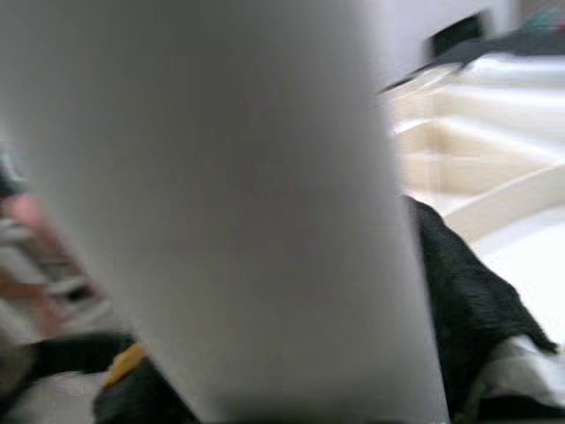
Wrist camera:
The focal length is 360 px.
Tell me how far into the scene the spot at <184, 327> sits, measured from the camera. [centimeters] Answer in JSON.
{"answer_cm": 6.4}
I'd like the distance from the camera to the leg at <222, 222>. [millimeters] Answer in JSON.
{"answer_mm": 53}
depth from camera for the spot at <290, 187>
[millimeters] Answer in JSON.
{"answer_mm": 52}
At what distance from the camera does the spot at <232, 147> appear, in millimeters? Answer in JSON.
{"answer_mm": 49}
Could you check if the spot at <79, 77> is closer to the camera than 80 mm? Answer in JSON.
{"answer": true}
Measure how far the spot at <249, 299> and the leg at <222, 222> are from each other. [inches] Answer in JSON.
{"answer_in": 0.6}
